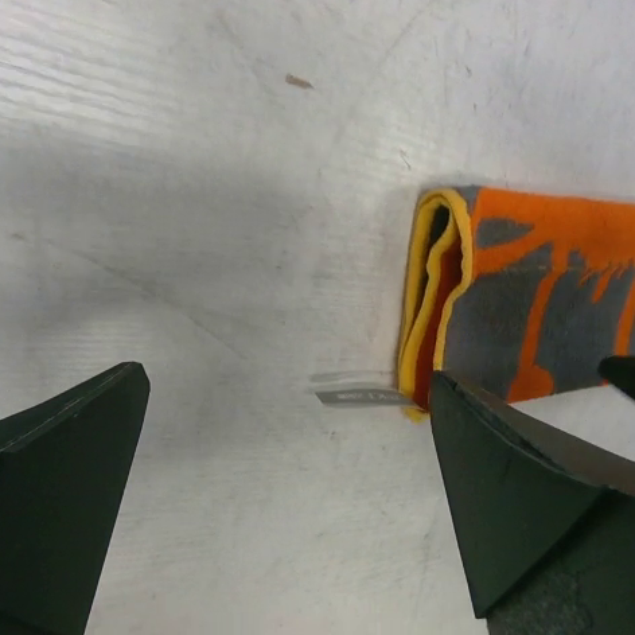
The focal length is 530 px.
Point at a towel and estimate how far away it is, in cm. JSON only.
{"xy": [529, 285], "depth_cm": 29.0}
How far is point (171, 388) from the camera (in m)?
0.23
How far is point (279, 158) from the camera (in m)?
0.22
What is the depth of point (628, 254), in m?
0.32
